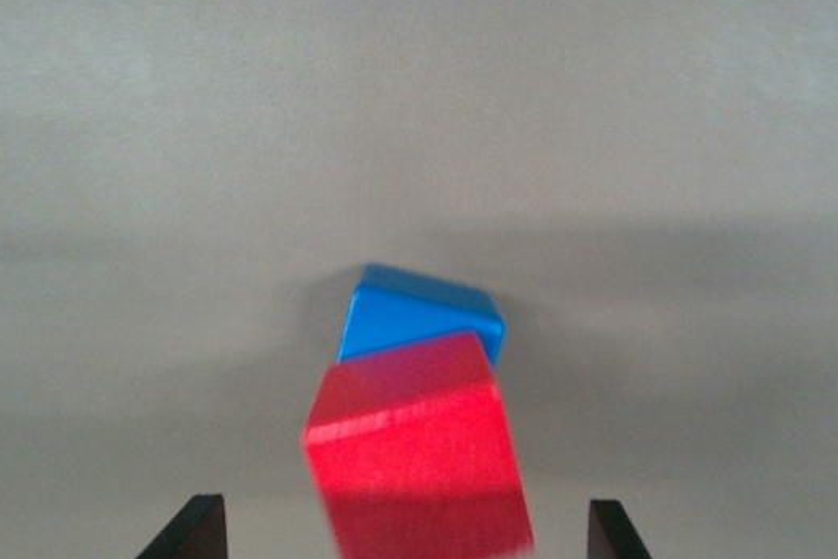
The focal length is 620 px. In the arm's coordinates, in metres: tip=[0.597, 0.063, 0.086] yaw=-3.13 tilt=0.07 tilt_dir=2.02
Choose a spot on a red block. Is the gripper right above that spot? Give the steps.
Red block: at (406, 440)
Spot straight below the gripper: (413, 514)
Gap right in the image ~ -0.001 m
Gap up in the image ~ 0.028 m
Image right, in the arm's axes = (cos(yaw), sin(yaw)) = (cos(-3.13), sin(-3.13)) = (-1.000, -0.012)
Image up, in the arm's axes = (-sin(yaw), cos(yaw)) = (0.012, -1.000)
Move = gap right * image right + gap up * image up = -0.001 * (-1.000, -0.012) + 0.028 * (0.012, -1.000) = (0.001, -0.028) m
New position = tip + move = (0.597, 0.063) + (0.001, -0.028) = (0.598, 0.035) m
Length of the move = sqrt(0.001**2 + (-0.028)**2) = 0.028 m
Lined up (within 0.02 m)? 0.028 >= 0.02, so no
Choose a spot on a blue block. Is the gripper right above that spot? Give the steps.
Blue block: at (398, 307)
Spot straight below the gripper: (413, 514)
Gap right in the image ~ -0.004 m
Gap up in the image ~ 0.048 m
Image right, in the arm's axes = (cos(yaw), sin(yaw)) = (cos(-3.13), sin(-3.13)) = (-1.000, -0.012)
Image up, in the arm's axes = (-sin(yaw), cos(yaw)) = (0.012, -1.000)
Move = gap right * image right + gap up * image up = -0.004 * (-1.000, -0.012) + 0.048 * (0.012, -1.000) = (0.005, -0.048) m
New position = tip + move = (0.597, 0.063) + (0.005, -0.048) = (0.602, 0.015) m
Length of the move = sqrt(0.005**2 + (-0.048)**2) = 0.048 m
Lined up (within 0.02 m)? 0.048 >= 0.02, so no
